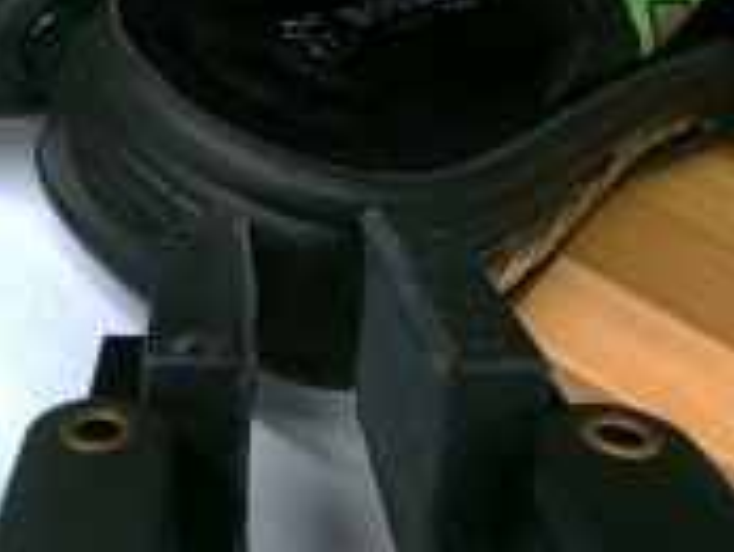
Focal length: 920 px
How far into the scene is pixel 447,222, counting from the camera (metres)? 0.101 metres.
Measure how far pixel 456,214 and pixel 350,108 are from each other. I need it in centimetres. 1.6 centimetres.
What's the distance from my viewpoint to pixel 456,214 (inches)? 4.0 inches.
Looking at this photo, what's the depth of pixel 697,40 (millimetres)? 146 millimetres.
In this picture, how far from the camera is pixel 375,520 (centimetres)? 13.4 centimetres.
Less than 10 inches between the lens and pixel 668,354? Yep.
